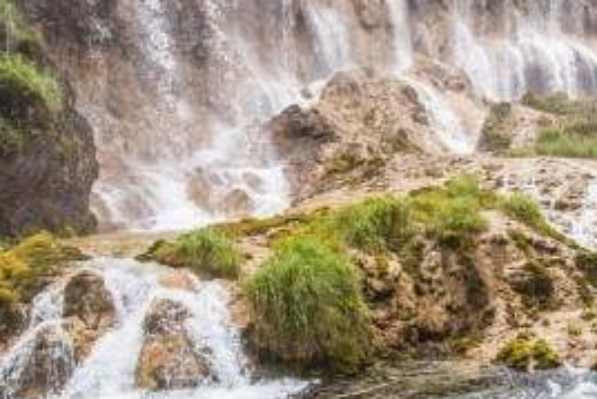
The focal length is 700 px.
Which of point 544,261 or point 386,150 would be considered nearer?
point 544,261

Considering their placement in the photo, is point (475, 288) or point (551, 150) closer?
point (475, 288)

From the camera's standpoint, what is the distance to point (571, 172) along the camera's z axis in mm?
14268

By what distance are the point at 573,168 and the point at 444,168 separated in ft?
9.43

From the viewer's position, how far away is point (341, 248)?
33.5ft

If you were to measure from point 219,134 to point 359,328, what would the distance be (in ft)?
44.9

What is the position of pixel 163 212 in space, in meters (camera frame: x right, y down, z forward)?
(-3.07, 0.34, 17.89)

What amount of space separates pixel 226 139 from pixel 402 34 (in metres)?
10.5

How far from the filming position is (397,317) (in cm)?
971

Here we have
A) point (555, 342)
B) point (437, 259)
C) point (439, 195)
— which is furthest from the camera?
point (439, 195)

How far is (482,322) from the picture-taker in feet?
32.0

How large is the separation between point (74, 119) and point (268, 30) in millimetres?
11241

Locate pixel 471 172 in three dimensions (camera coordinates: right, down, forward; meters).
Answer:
(3.76, -0.58, 14.84)

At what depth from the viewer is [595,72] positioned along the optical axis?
29.9 meters

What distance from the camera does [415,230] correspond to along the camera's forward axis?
10.8m

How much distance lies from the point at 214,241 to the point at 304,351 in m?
2.23

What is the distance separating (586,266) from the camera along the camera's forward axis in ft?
34.2

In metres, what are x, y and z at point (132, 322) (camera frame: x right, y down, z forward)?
(-1.96, 1.53, 9.24)

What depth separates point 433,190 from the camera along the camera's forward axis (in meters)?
12.7

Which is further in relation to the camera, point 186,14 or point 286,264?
point 186,14

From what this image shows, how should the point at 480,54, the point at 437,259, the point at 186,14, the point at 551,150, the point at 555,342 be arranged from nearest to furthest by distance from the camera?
the point at 555,342 → the point at 437,259 → the point at 551,150 → the point at 186,14 → the point at 480,54

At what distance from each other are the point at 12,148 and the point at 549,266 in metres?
9.21

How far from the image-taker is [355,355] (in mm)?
9030
